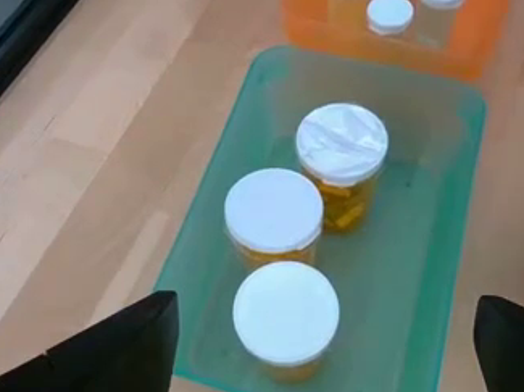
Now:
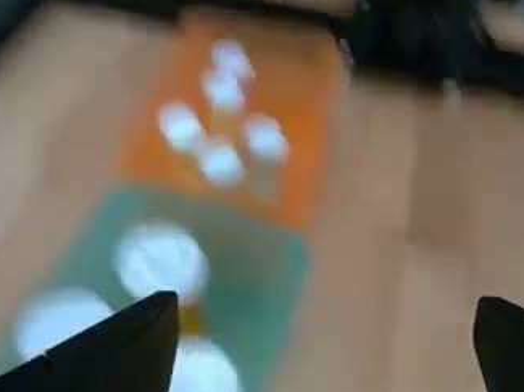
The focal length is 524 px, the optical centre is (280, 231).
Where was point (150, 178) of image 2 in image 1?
[315, 33]
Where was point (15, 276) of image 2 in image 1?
[174, 131]
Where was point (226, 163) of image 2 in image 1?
[398, 20]
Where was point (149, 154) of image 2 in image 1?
[314, 7]
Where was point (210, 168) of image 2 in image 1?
[380, 25]
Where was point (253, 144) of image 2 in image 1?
[428, 1]
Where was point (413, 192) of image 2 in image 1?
out of view
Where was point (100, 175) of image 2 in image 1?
[255, 35]
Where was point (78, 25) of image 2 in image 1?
out of view
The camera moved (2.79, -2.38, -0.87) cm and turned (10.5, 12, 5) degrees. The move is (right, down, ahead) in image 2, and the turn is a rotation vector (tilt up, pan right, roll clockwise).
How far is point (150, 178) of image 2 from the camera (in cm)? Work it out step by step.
Match in image 1: (315, 33)
Lens distortion: small
With the camera's turn undone = (315, 33) rotated by (-10.5, -12, -5) degrees = (193, 138)
Disparity in x = 193 − 150 = 43 px
Pixels from centre = 193 − 280 = -87 px
Depth = (focal length × move right − pixels from centre × move ahead) / disparity = (524 × 2.79 − (-87) × (-0.87)) / 43 = (1461.96 − 75.69) / 43 = 1386.27 / 43 = 32.2 cm
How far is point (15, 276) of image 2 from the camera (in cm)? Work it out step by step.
Match in image 1: (174, 131)
Lens distortion: small
With the camera's turn undone = (174, 131) rotated by (-10.5, -12, -5) degrees = (51, 240)
Disparity in x = 51 − 15 = 36 px
Pixels from centre = 51 − 280 = -229 px
Depth = (focal length × move right − pixels from centre × move ahead) / disparity = (524 × 2.79 − (-229) × (-0.87)) / 36 = (1461.96 − 199.23) / 36 = 1262.73 / 36 = 35.1 cm
